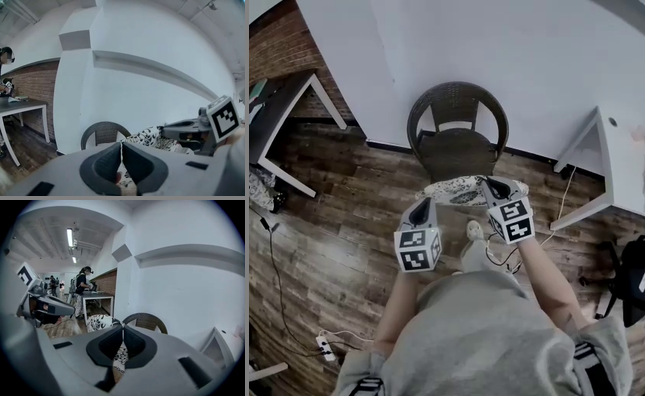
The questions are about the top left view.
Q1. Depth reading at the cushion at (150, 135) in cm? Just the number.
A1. 16.9

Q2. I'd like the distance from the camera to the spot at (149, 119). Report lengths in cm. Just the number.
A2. 93.7

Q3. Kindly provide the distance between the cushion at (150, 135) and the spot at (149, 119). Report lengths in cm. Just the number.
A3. 84.9

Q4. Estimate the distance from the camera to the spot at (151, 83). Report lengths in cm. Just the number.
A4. 93.6

